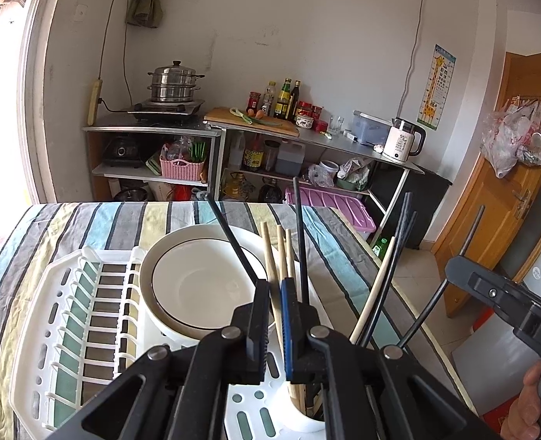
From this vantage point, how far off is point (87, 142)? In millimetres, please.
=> Approx. 922 millimetres.
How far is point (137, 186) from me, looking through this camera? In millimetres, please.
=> Approx. 1279 millimetres.
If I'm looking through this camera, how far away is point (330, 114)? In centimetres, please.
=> Approx. 140.8 centimetres.
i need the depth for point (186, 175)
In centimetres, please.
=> Approx. 109.9 centimetres.
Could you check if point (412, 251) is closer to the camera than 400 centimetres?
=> Yes.
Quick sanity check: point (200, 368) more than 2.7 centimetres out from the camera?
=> Yes.
